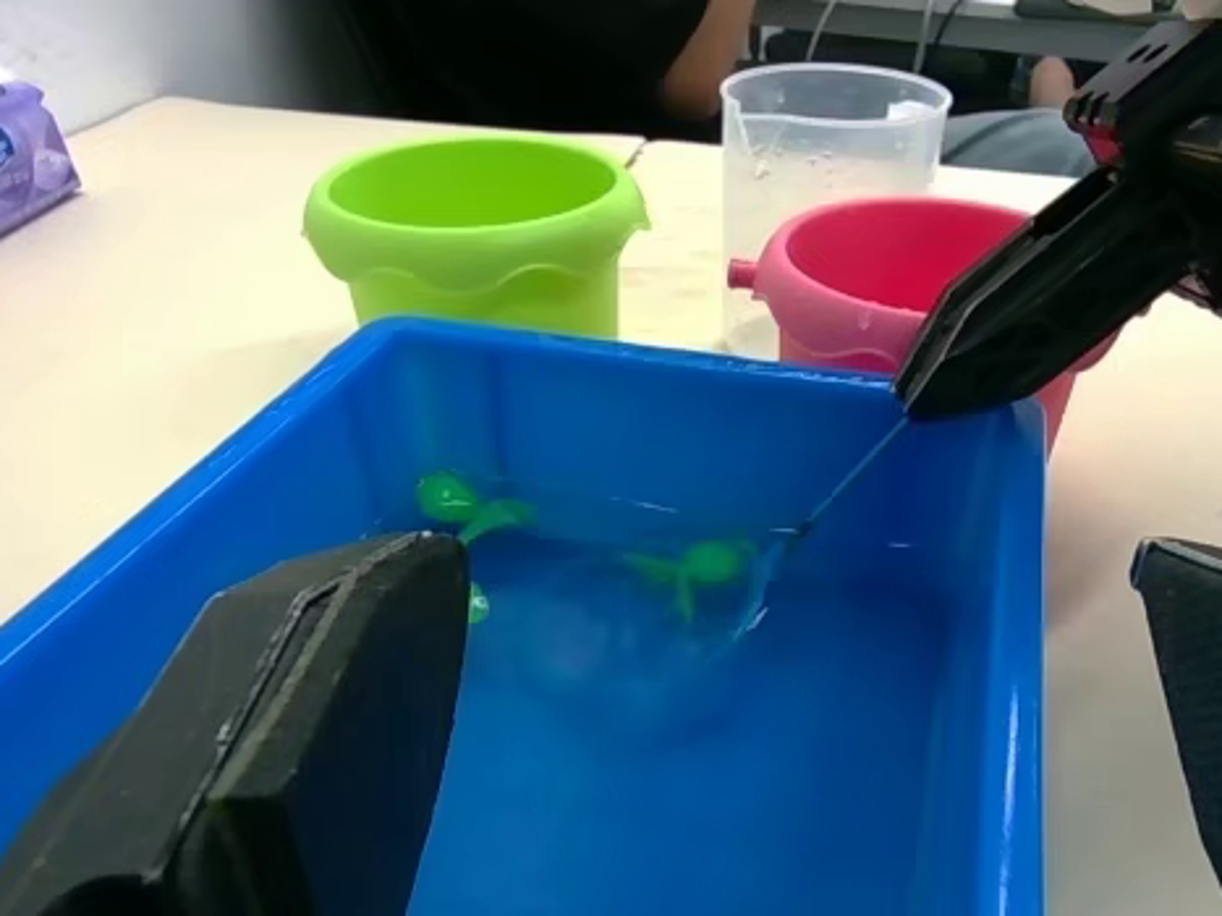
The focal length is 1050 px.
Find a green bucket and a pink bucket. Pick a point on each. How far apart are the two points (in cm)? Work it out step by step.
Green bucket: at (467, 263), depth ~ 34.1 cm
Pink bucket: at (843, 310), depth ~ 29.7 cm
Offset across the image ~ 12.2 cm
Depth offset = 34.1 - 29.7 = 4.4 cm
Total distance = sqrt(offset across the image**2 + depth offset**2) = sqrt(12.2**2 + 4.4**2) = 13.0 cm
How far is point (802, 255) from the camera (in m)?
0.36
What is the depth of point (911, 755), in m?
0.27
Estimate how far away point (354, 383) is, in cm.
29.2
